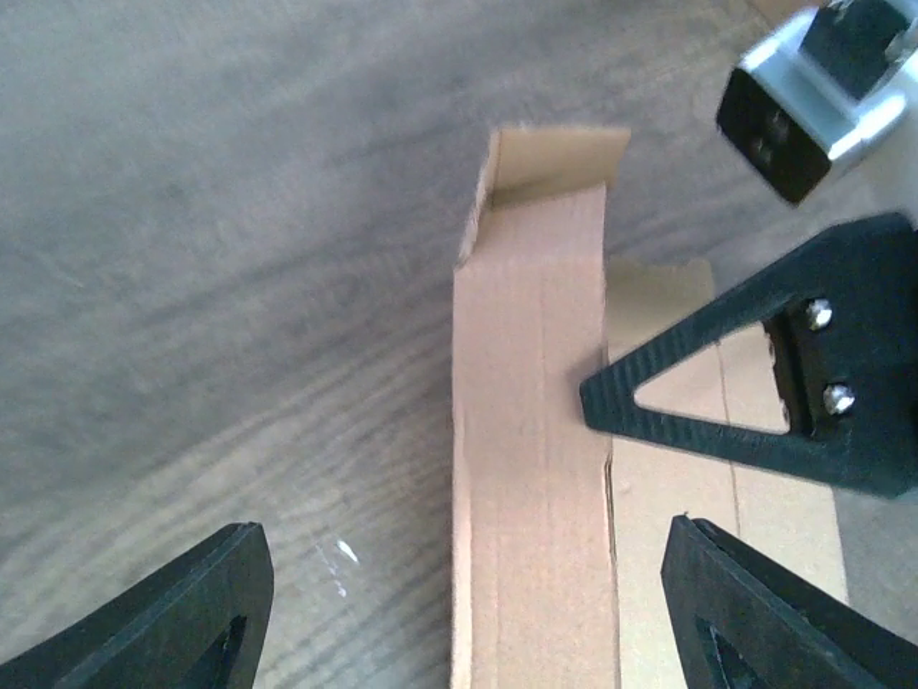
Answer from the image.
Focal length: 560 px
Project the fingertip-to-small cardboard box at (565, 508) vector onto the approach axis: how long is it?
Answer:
5.6 cm.
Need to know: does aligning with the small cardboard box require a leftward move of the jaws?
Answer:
no
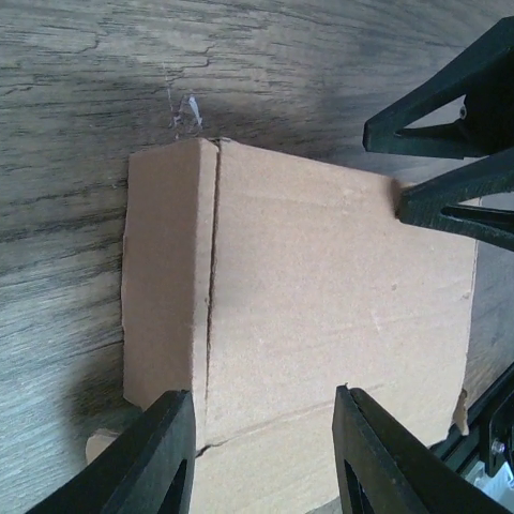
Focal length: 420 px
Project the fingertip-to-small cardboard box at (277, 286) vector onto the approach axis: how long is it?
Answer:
4.8 cm.
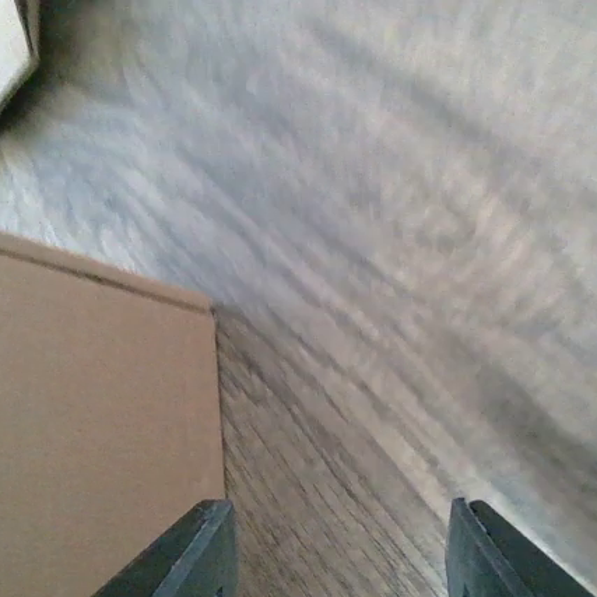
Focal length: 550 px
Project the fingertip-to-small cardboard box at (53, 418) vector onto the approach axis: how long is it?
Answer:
3.5 cm.
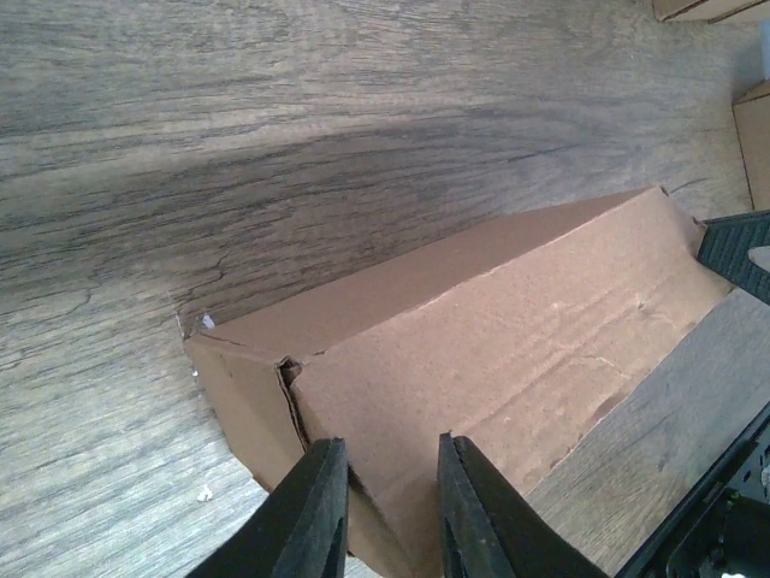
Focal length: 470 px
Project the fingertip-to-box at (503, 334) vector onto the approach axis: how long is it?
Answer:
3.8 cm.
